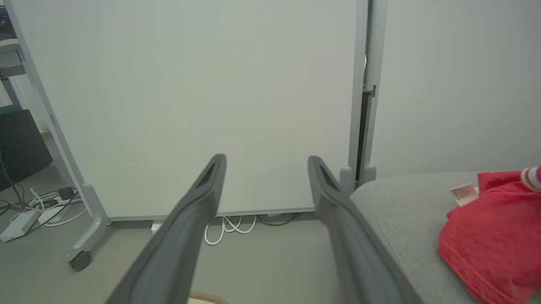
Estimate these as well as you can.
What's the depth of pixel x=131, y=99 in this frame, in mm?
Answer: 619 millimetres
Tell me the distance from the viewpoint to pixel x=299, y=108. Use mm.
Answer: 617 millimetres
Range to pixel x=92, y=25, in mm?
Answer: 541 millimetres
I'd like the distance from the camera to pixel x=467, y=122. Use mm.
Answer: 617 millimetres
dist pixel x=83, y=55 to pixel x=96, y=291, in mm?
Answer: 711 millimetres
Can you tell if pixel x=245, y=242 is more than 1000 millimetres away from the camera?
Answer: no
Estimate depth: pixel x=96, y=291. Use mm.
Answer: 603 millimetres
Pixel x=83, y=55 — depth, in mm?
Answer: 572 millimetres
